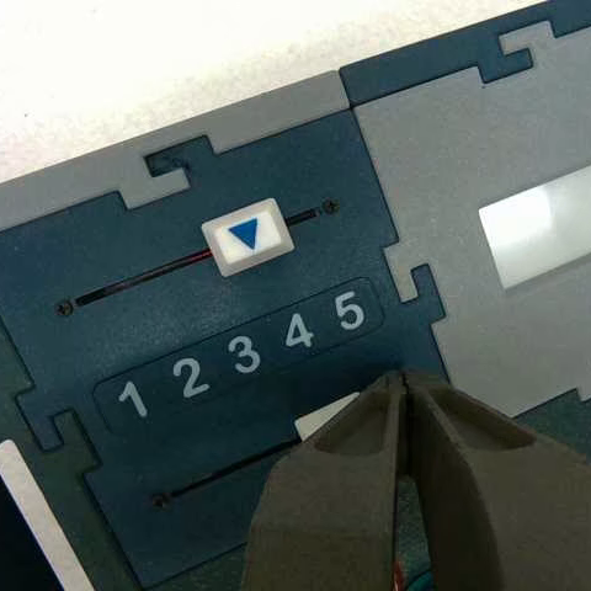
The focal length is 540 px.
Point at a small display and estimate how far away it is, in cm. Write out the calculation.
Pixel: (562, 221)
Edge pixels: (546, 182), (577, 260)
Size in pixels = √((577 - 546)² + (260 - 182)²) = 84 px
True size ≈ 2.5 cm
Distance = focal length × true size / size in pixels = 540 × 2.5 / 84 = 16.1 cm
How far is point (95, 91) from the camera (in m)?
0.149
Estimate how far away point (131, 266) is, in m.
0.132
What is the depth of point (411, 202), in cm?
14.6
